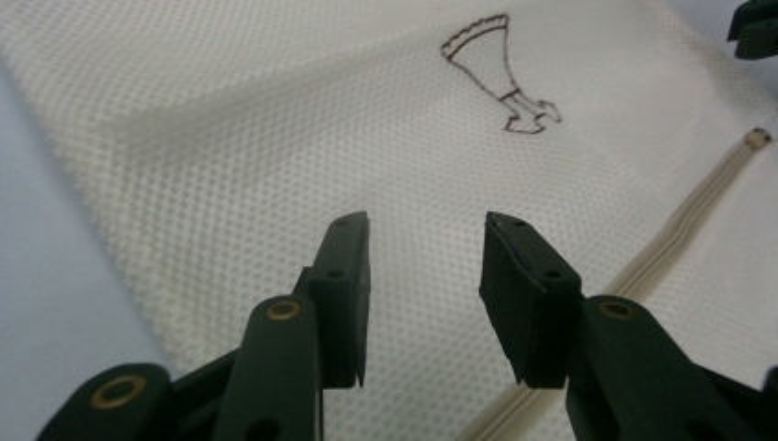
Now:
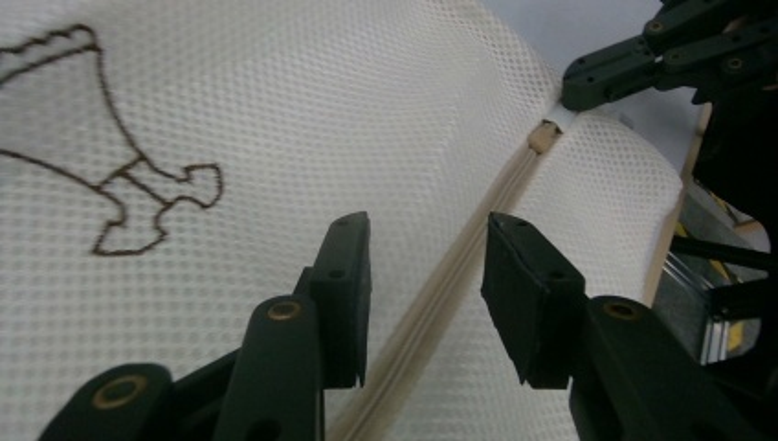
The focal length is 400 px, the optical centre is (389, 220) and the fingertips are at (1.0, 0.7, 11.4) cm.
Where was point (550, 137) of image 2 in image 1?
[762, 140]
